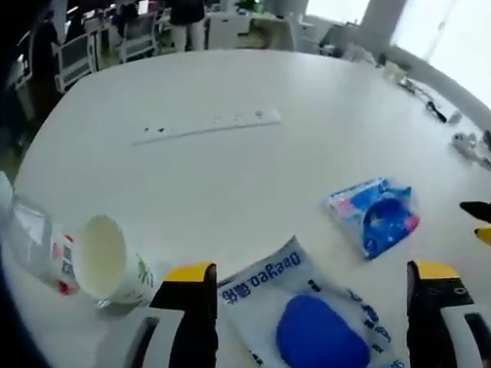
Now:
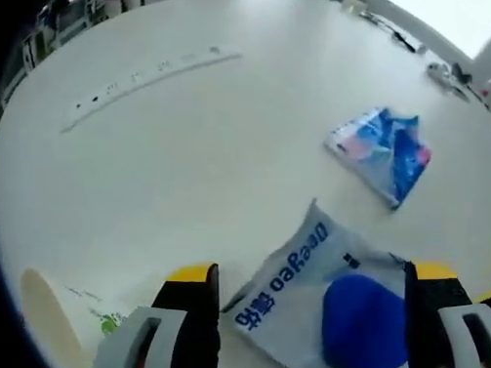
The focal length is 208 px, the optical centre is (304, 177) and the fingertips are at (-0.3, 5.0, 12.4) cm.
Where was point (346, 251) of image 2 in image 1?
[311, 277]
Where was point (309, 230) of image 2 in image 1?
[286, 255]
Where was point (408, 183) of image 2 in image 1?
[387, 242]
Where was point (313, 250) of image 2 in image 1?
[286, 268]
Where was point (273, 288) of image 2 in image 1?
[251, 283]
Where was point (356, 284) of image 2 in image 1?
[314, 305]
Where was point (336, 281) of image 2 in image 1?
[298, 296]
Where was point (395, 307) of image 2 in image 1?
[346, 332]
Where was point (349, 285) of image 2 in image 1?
[308, 304]
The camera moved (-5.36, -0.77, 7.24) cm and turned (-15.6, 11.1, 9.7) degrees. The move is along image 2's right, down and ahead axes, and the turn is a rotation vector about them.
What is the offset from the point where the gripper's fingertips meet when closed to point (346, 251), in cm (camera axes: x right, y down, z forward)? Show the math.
In image 1: (311, 277)
Lens distortion: small
Without the rotation = (311, 277) rotated by (15.6, -11.1, -9.7) degrees = (282, 215)
Disparity in x = 282 − 346 = -64 px
Pixels from centre = 282 − 304 = -22 px
Depth = (focal length × move right − pixels from centre × move ahead) ÷ disparity = (208 × (-5.36) − (-22) × 7.24) ÷ (-64) = (-1114.88 − (-159.28)) ÷ (-64) = -955.6 ÷ (-64) = 14.9 cm
Right of the camera ≈ 3.2 cm
Down from the camera ≈ 5.6 cm
From the fingertips = (right, down, depth) − fingertips = (3.2, 5.6, 14.9) − (-0.3, 5.0, 12.4) = (3.5, 0.6, 2.5) cm
Would closing now pinch that exact spot? no
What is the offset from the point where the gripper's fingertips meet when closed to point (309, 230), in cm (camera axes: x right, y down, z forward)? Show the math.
In image 1: (286, 255)
Lens distortion: small
Without the rotation = (286, 255) rotated by (15.6, -11.1, -9.7) degrees = (255, 202)
Disparity in x = 255 − 309 = -54 px
Pixels from centre = 255 − 304 = -49 px
Depth = (focal length × move right − pixels from centre × move ahead) ÷ disparity = (208 × (-5.36) − (-49) × 7.24) ÷ (-54) = (-1114.88 − (-354.76)) ÷ (-54) = -760.12 ÷ (-54) = 14.1 cm
Right of the camera = (x − centre x) × depth ÷ focal length = (309 − 304) × 14.1 ÷ 208 = 0.3 cm
Down from the camera = (y − centre y) × depth ÷ focal length = (230 − 177) × 14.1 ÷ 208 = 3.6 cm
From the fingertips = (right, down, depth) − fingertips = (0.3, 3.6, 14.1) − (-0.3, 5.0, 12.4) = (0.6, -1.4, 1.7) cm
Would closing now pinch that exact spot? no
